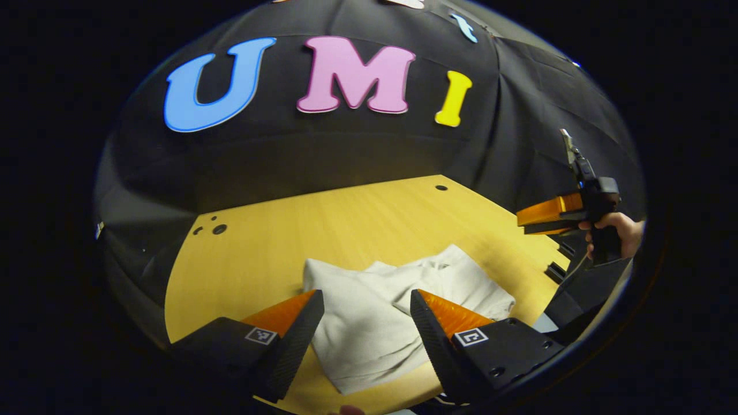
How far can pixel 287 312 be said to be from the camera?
0.281 feet

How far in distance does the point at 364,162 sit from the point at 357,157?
4.1cm

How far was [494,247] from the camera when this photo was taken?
16.09 inches

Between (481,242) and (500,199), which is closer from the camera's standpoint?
(481,242)

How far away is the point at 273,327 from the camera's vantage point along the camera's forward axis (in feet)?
0.210

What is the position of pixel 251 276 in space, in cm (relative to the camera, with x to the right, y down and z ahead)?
(-24.6, 15.8, 30.8)

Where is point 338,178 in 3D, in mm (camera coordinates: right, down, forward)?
(-105, -127, 621)

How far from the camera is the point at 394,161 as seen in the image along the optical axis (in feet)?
2.170

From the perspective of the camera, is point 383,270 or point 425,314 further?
point 383,270

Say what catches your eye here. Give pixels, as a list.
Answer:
- wooden table (357,219)

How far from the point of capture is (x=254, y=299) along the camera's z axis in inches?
10.27

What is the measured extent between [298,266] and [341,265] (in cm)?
9.2

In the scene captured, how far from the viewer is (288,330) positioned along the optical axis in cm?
6.4

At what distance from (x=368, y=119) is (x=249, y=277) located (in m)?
0.574

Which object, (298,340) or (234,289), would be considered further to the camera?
(234,289)

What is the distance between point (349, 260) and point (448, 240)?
0.259 metres

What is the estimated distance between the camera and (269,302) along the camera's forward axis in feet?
0.858

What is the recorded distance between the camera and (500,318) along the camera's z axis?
0.185m
